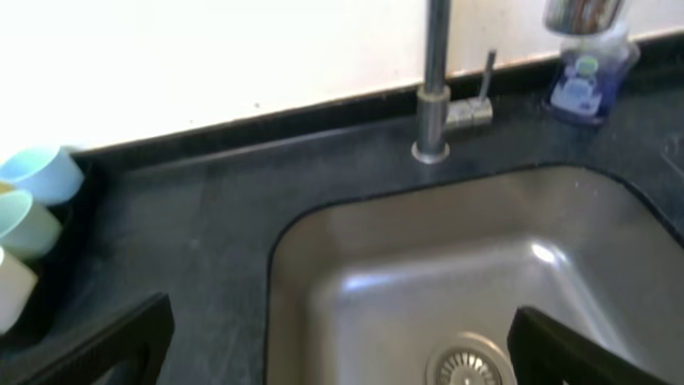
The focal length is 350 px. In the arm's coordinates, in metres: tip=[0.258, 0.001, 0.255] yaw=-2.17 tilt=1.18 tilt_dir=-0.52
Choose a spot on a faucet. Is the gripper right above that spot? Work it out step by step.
Faucet: at (442, 116)
Where the gripper would land: below the image
Offset right in the image ≈ 0.082 m
Offset up in the image ≈ 0.295 m
Image right, in the arm's axes = (cos(yaw), sin(yaw)) = (cos(-2.17), sin(-2.17)) = (-0.564, -0.826)
Image up, in the arm's axes = (-sin(yaw), cos(yaw)) = (0.826, -0.564)
Move = offset right × image right + offset up × image up = 0.082 × (-0.564, -0.826) + 0.295 × (0.826, -0.564) = (0.197, -0.234) m
New position = tip + move = (0.258, 0.001) + (0.197, -0.234) = (0.455, -0.233) m
Length of the move = √(0.197² + (-0.234)²) = 0.306 m
Lined up (within 0.02 m)? 0.306 ≥ 0.02, so no
